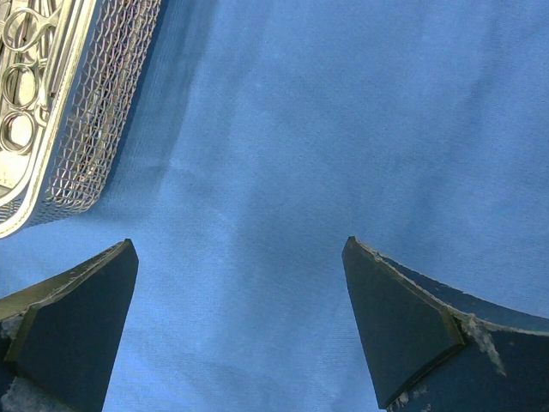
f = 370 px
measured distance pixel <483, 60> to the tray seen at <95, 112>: 20.5 centimeters.
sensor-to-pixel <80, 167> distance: 18.6 centimeters.
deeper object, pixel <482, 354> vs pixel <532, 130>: Pixel <532, 130>.
